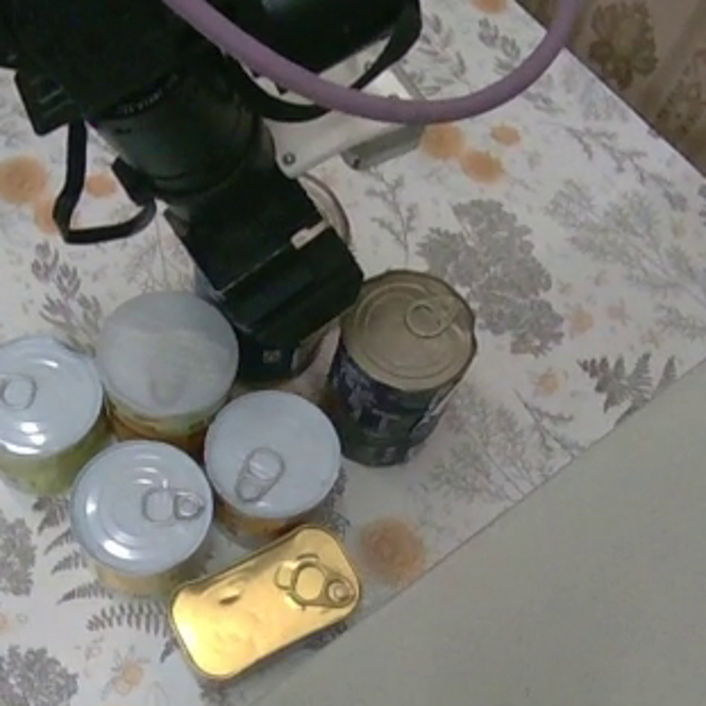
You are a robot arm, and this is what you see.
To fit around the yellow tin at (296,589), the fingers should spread 5.1 cm.
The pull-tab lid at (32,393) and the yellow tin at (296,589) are 17.9 cm apart.
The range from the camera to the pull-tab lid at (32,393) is 48.5 cm.
